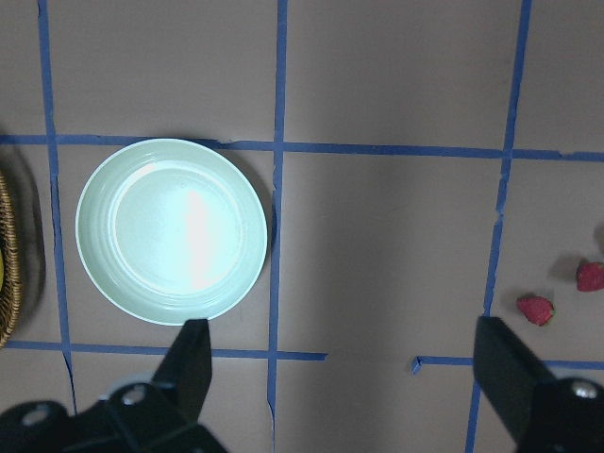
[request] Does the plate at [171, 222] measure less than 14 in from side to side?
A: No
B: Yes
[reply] B: Yes
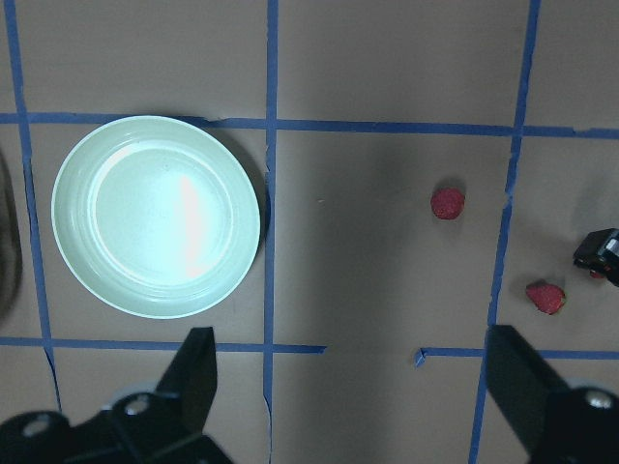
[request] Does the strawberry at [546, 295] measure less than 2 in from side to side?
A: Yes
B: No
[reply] A: Yes
